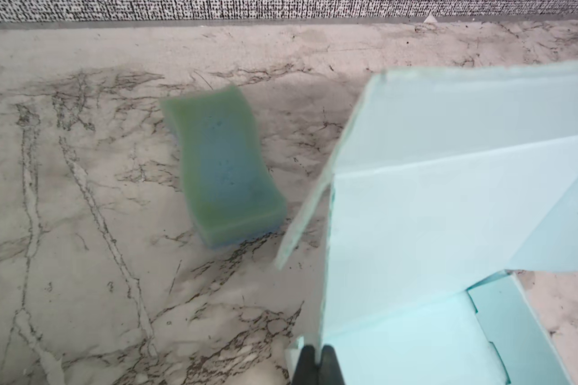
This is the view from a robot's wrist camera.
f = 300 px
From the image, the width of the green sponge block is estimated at 0.06 metres.
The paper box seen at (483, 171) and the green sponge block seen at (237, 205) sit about 0.14 metres from each other.
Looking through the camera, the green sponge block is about 0.20 metres away.
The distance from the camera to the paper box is 0.12 metres.
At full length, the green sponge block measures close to 0.11 metres.
